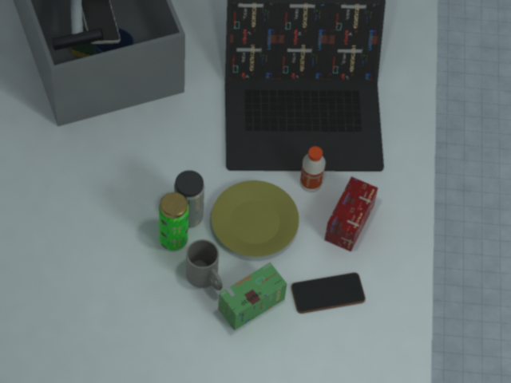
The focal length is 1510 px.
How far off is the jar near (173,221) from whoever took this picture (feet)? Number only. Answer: 10.3
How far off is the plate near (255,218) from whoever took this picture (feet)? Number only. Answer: 10.8
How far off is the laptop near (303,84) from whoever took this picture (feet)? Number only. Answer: 11.4
